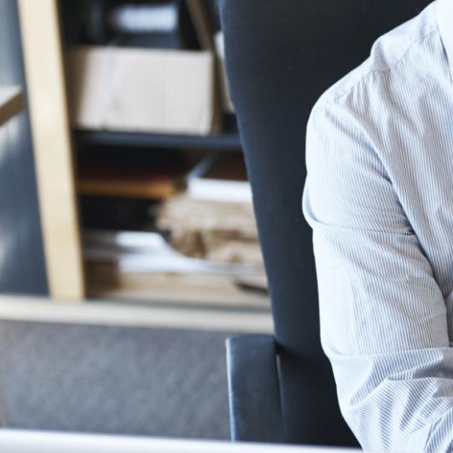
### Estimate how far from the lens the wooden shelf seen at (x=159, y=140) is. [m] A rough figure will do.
3.35 m

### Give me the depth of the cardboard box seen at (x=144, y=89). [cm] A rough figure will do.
329 cm

